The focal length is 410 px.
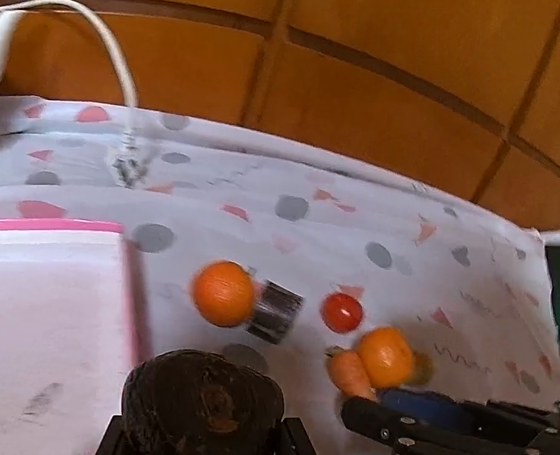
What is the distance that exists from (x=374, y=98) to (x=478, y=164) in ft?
0.69

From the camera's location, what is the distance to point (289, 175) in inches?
17.65

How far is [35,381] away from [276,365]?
13.6cm

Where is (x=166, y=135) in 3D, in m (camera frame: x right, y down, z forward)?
(-0.118, -0.103, 0.423)

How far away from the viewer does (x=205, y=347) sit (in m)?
0.22

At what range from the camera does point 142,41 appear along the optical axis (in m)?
0.39

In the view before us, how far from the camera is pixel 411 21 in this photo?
0.43 m

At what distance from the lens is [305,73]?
1.494ft

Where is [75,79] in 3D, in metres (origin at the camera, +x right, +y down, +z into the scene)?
(-0.213, -0.176, 0.387)

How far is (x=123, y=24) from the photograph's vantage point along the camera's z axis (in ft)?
1.22

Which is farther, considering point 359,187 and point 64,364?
point 359,187

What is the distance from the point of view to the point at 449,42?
0.45 meters

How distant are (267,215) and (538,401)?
0.32 metres

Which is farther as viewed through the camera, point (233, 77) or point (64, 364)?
point (233, 77)

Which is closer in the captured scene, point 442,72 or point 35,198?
point 35,198

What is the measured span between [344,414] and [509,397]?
205 mm

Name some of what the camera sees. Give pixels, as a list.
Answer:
- pink tray [135,322]

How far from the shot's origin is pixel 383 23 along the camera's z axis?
0.43m
